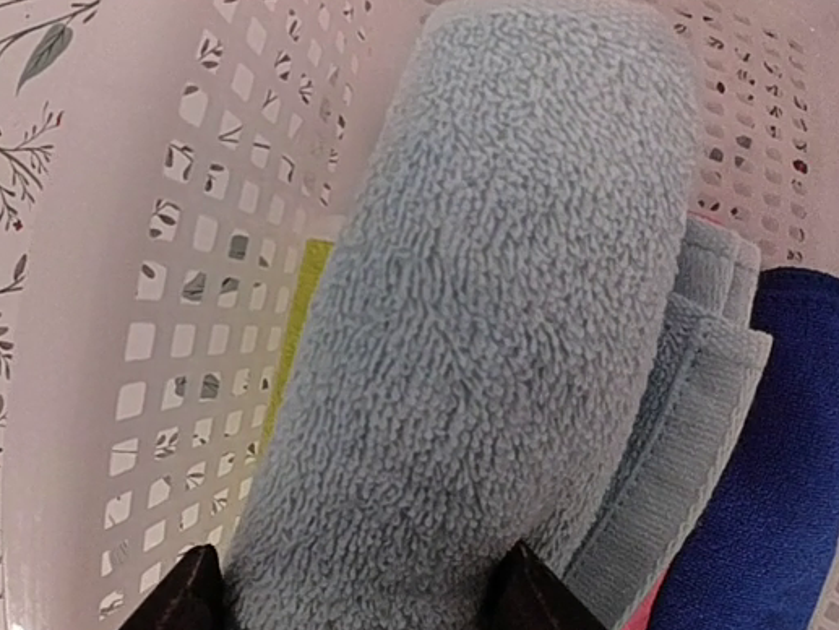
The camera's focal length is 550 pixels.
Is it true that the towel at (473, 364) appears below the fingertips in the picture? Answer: no
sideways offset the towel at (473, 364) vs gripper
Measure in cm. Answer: right by 1.6
